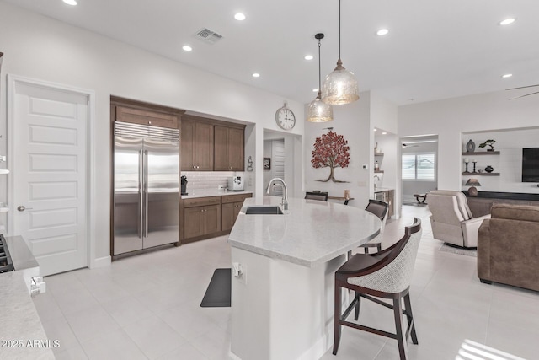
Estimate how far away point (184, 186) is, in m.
5.023
